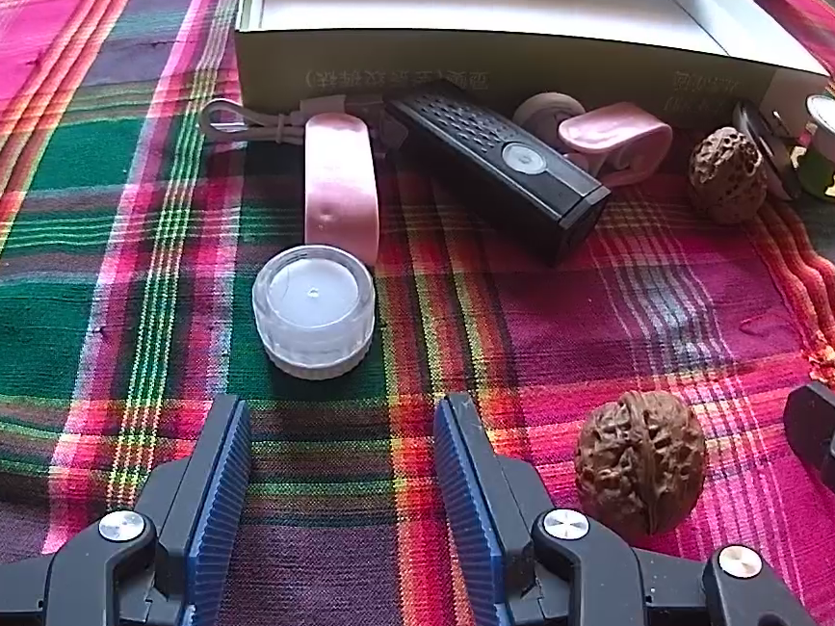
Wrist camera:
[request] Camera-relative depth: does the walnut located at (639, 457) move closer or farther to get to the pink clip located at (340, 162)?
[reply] farther
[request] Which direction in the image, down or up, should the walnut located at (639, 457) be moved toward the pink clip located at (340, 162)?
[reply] up
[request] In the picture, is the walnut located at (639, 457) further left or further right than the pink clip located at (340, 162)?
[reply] right
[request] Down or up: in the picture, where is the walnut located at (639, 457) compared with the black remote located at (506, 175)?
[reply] down
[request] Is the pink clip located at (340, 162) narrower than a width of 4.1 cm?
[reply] yes
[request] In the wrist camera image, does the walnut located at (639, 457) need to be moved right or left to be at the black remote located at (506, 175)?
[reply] left
